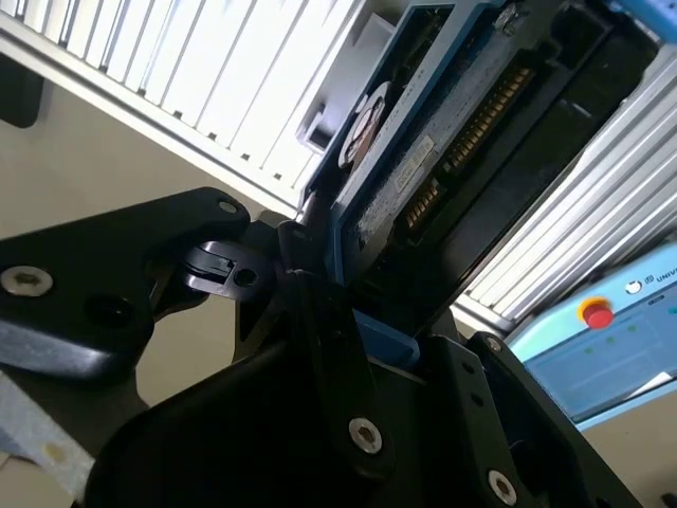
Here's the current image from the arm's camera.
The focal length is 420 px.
> quick q: pixel x=101, y=205 under 300 centimetres from the cam?
yes
> Depth estimate for pixel x=162, y=170, please. (Unit: centimeters)
131.1 centimetres
> What's the spatial distance between pixel x=101, y=205 and pixel x=135, y=215? (Unit: centimeters)
150.7 centimetres
> Is the camera more than 6 centimetres away from pixel x=434, y=66?
yes
> What depth does the camera see pixel x=322, y=293 at? (Unit: centimeters)
9.8 centimetres
